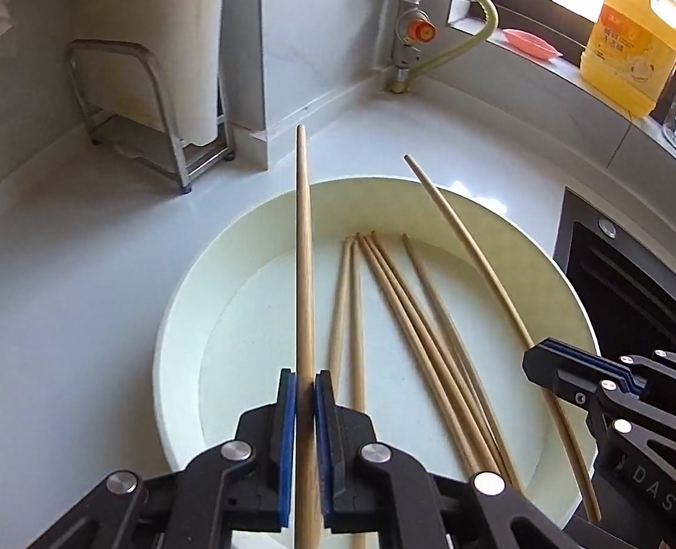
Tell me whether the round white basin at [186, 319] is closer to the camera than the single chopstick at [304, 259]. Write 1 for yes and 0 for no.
0
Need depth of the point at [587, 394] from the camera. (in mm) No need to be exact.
116
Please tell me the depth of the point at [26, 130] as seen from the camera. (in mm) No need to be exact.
313
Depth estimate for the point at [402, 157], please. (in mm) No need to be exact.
441
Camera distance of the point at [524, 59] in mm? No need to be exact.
423
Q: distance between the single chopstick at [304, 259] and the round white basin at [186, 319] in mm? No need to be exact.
105
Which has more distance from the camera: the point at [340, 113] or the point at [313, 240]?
point at [340, 113]
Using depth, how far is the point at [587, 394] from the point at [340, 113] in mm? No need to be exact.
463
